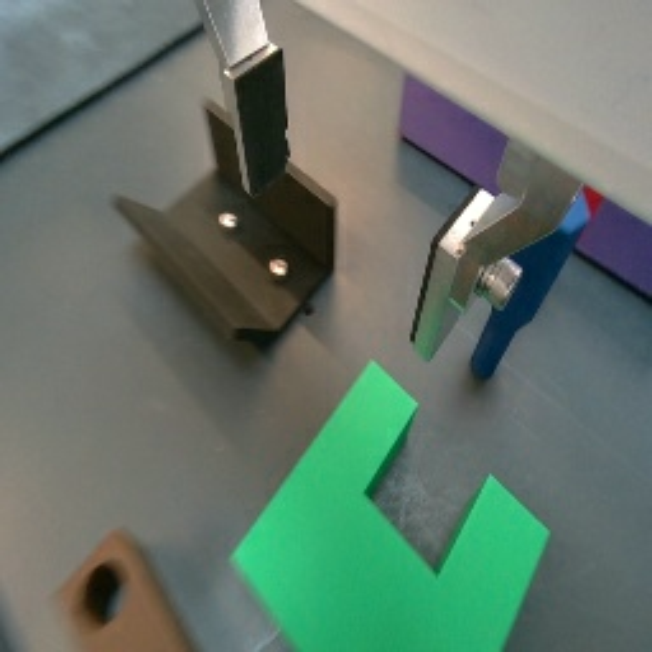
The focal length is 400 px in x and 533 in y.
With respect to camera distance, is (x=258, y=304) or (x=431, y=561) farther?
(x=258, y=304)

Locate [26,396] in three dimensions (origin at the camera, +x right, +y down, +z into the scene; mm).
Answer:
(-177, 32, 238)

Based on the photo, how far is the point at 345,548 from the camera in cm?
17.2

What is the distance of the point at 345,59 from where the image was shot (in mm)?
390

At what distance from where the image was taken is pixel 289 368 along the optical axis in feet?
0.802

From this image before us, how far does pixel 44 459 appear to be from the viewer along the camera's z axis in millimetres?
221

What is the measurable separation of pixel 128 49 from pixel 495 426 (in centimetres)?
40.0

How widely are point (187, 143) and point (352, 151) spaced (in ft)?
0.463

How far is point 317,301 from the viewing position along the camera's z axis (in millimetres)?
265

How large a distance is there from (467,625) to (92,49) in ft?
1.431

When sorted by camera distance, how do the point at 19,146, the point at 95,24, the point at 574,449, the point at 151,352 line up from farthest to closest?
the point at 95,24 → the point at 19,146 → the point at 151,352 → the point at 574,449

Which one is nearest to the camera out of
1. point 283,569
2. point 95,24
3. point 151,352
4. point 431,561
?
point 283,569

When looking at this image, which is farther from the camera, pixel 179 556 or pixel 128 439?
pixel 128 439

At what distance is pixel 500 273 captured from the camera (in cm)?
11.6

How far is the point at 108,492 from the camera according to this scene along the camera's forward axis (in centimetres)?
21.3

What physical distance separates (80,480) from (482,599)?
207 mm

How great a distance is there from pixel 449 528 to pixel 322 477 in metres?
0.073

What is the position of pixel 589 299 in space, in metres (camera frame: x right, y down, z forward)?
(0.181, -0.013, 0.263)

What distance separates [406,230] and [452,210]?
39 mm

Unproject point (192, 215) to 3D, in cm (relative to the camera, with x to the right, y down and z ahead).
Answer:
(-9.3, -6.1, 29.2)

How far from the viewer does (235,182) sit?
0.984 ft

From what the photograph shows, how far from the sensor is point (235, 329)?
8.33 inches

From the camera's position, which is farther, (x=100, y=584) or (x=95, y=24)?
(x=95, y=24)
